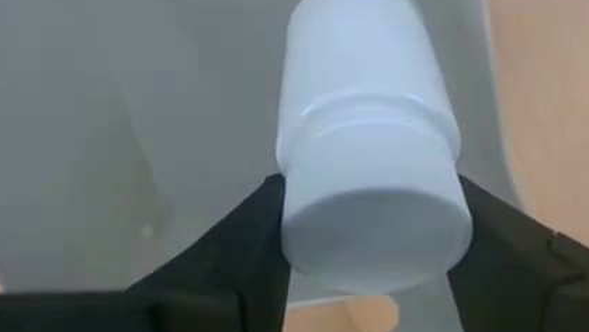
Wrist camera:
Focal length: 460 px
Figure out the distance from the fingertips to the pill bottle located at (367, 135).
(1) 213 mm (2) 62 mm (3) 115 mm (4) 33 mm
4
